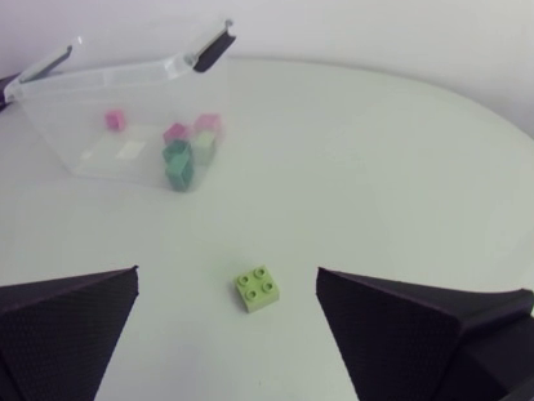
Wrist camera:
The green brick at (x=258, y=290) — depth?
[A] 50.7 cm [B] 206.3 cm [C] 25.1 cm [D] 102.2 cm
C
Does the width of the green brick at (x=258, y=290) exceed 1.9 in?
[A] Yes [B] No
B
